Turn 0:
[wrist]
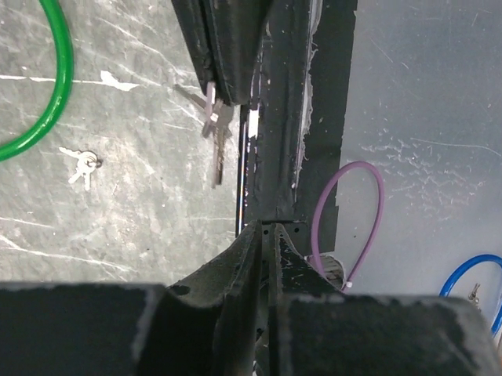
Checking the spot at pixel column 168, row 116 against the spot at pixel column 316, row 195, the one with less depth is the spot at pixel column 168, row 116.
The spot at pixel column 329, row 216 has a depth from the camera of 43.3 cm.
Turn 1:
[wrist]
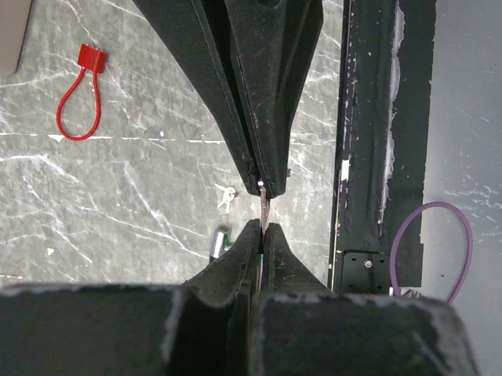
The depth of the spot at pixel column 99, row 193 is 53.5 cm.
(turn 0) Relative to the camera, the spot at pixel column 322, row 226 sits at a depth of 43.4 cm.
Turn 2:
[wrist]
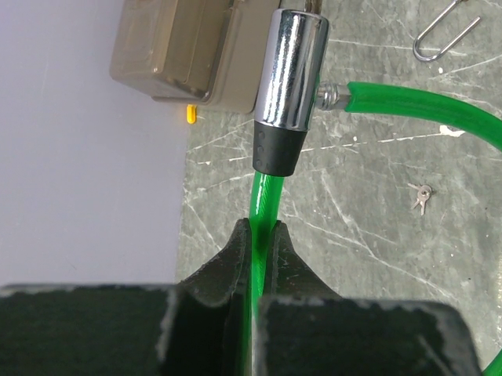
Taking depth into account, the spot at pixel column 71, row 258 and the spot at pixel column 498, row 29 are 75.7 cm apart.
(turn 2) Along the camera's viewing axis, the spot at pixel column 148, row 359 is 3.2 cm out.
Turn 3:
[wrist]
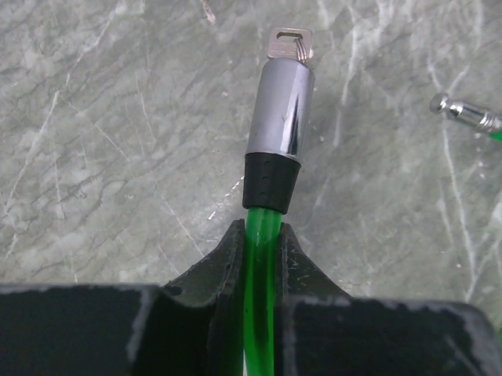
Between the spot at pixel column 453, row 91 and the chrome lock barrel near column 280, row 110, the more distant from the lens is the spot at pixel column 453, row 91.
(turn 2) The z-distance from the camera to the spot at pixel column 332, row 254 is 50.1 cm.
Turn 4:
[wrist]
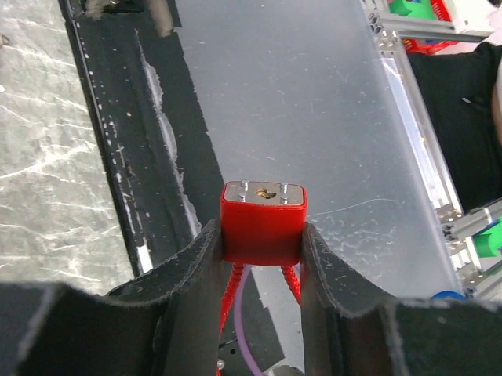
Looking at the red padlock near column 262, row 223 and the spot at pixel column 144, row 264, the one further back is the spot at pixel column 144, row 264.
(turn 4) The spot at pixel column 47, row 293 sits 3.9 cm from the camera.
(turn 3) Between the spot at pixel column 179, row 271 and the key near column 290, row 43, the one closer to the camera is the key near column 290, row 43.
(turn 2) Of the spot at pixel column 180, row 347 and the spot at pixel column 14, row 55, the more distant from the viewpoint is the spot at pixel column 14, row 55.
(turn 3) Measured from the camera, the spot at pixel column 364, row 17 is 22.8 cm away.
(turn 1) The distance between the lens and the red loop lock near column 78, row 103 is 52.8 cm.
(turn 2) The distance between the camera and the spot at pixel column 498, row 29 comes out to 37.2 cm.
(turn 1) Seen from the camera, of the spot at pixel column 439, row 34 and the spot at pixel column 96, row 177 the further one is the spot at pixel column 96, row 177.
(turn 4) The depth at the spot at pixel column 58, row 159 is 36.3 cm.
